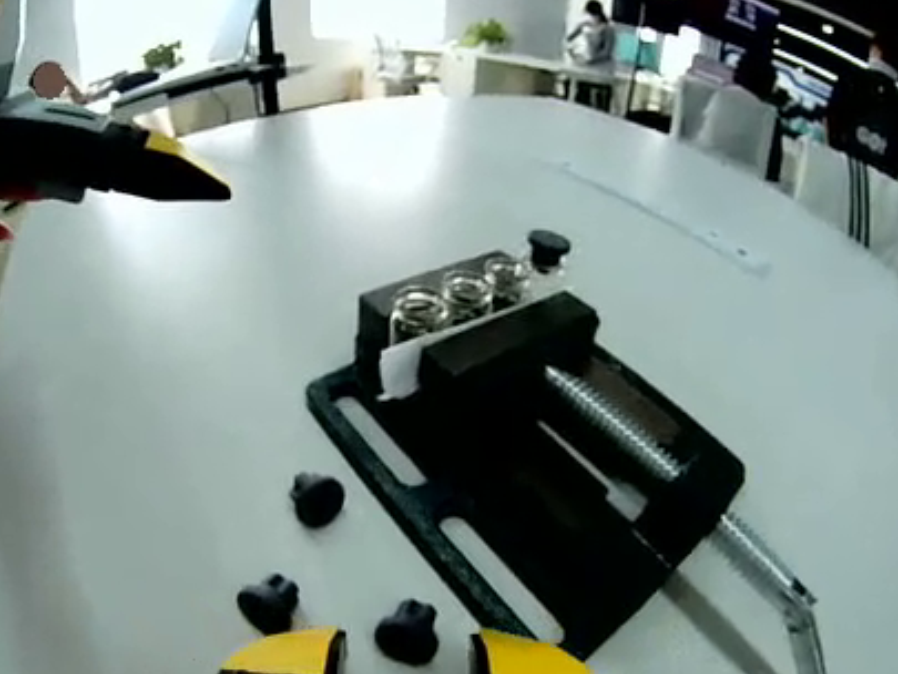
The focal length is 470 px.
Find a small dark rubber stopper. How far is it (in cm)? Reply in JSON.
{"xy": [315, 493], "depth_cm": 15.5}
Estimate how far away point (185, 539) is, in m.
0.154
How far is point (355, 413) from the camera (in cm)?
19.7
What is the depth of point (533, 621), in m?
0.134
